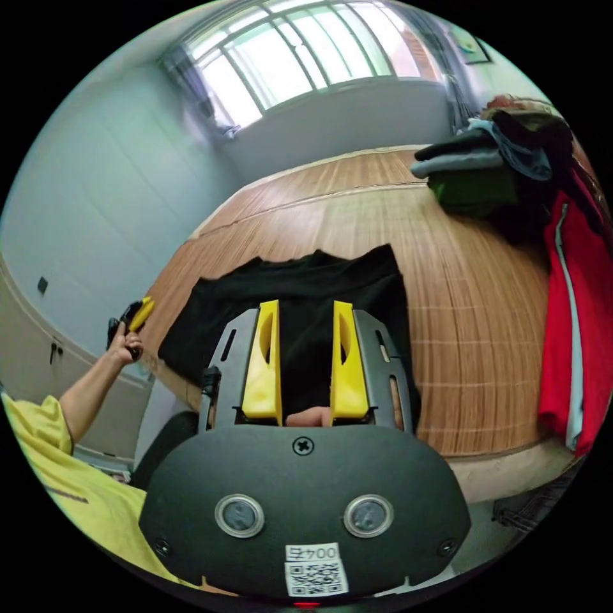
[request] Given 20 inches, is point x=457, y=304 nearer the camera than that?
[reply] yes
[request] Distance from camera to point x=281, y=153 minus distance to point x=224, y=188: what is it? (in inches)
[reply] -11.3 inches
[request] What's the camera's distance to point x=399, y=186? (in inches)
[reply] 22.2 inches
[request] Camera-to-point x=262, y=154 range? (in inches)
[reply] 73.4 inches
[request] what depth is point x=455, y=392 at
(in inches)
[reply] 7.9 inches
